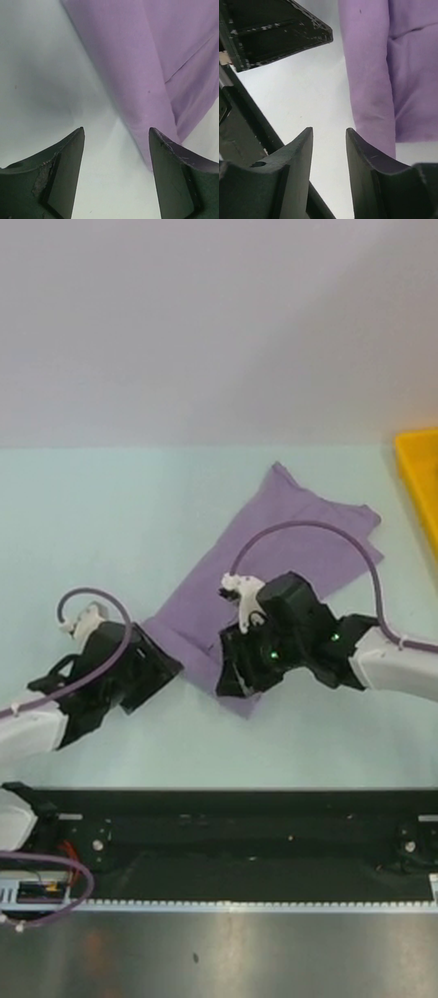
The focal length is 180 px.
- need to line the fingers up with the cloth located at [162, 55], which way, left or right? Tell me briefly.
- Right, as far as I can tell.
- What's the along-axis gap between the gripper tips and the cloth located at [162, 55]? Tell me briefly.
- Looks like 8.7 cm.
